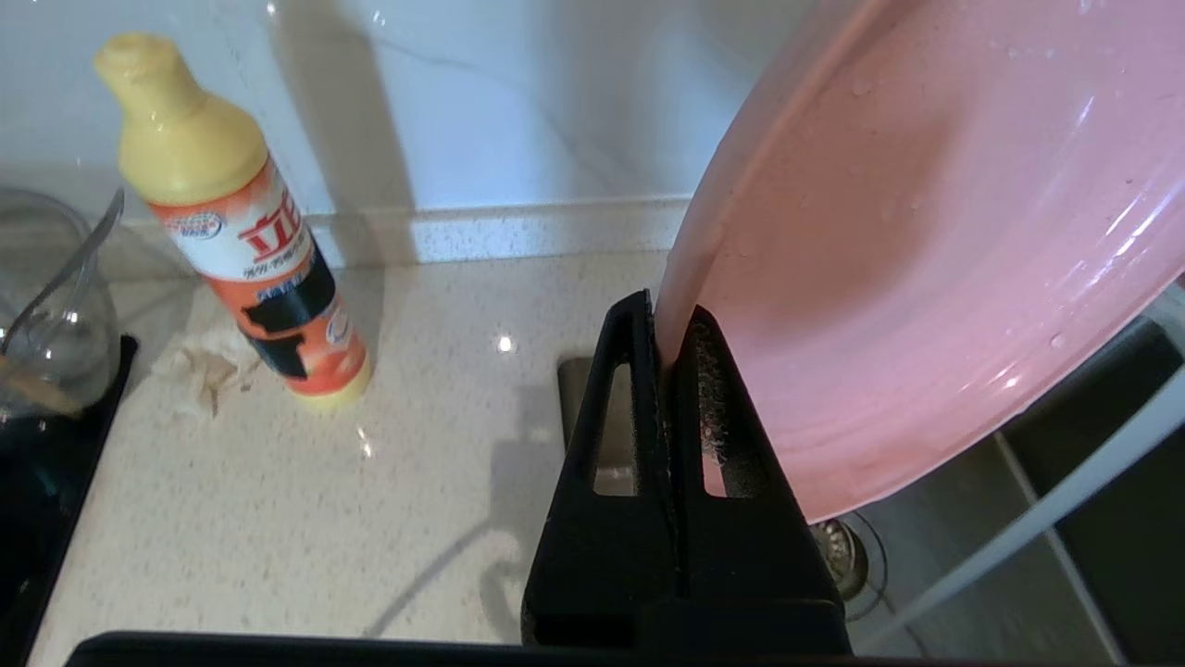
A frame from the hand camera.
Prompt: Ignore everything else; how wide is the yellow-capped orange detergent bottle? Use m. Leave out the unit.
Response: 0.060

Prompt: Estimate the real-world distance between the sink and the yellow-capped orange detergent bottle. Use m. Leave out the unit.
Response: 0.732

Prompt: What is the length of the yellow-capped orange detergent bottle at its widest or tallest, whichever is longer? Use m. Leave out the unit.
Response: 0.223

